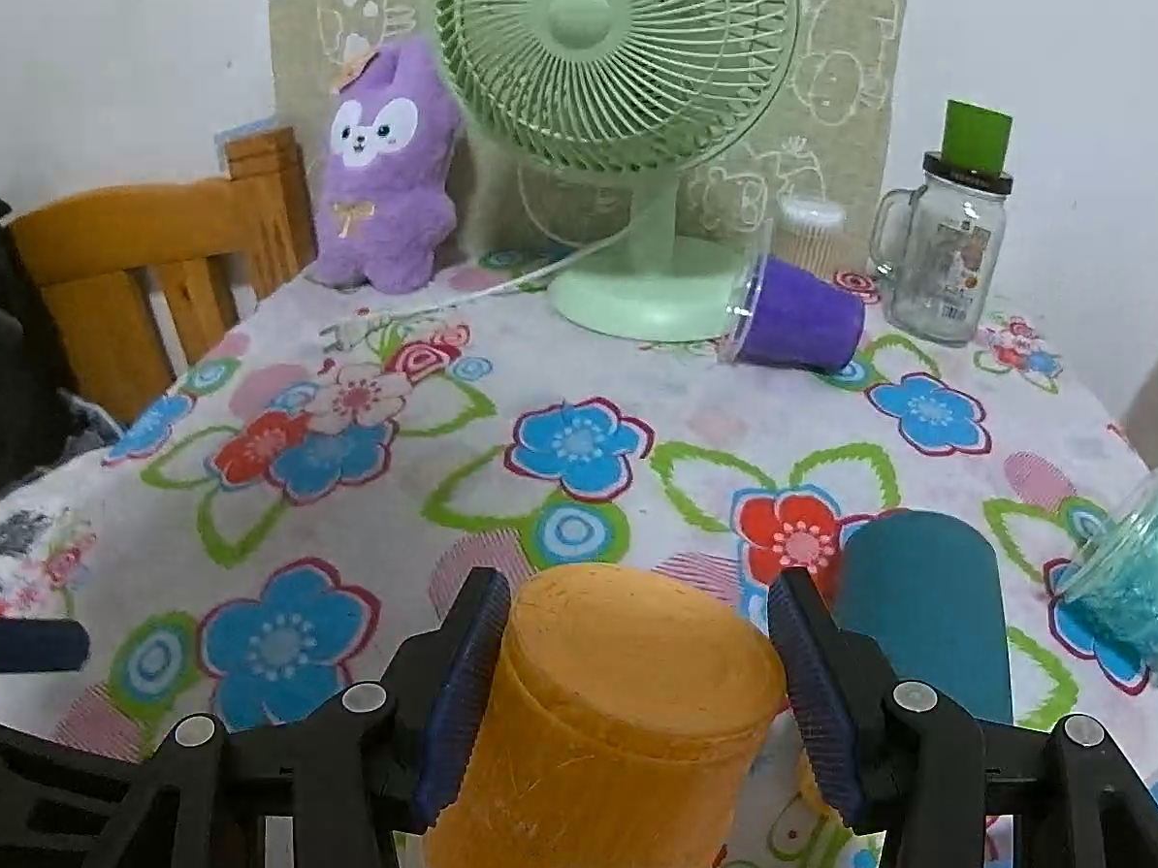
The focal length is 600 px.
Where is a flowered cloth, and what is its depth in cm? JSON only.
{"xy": [606, 388], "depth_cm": 35.9}
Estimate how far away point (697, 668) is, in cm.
9.6
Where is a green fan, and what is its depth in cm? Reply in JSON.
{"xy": [620, 56], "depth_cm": 26.4}
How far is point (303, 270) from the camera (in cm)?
51.4
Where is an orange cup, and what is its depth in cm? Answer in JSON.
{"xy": [615, 747], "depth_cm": 8.1}
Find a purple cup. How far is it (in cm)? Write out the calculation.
Pixel: (797, 324)
Endpoints: (783, 368), (821, 279)
Apparent size = sqrt((821 - 783)^2 + (368 - 279)^2) = 97 px
Actual size: about 6.1 cm
Depth = focal length * actual size / apparent size = 600 * 6.1 / 97 = 37.7 cm
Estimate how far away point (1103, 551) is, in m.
0.19
